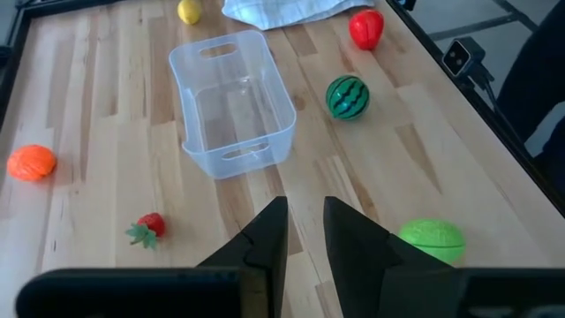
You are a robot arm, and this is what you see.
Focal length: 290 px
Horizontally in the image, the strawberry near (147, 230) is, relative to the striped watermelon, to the left.
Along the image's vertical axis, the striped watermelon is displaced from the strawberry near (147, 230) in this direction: up.
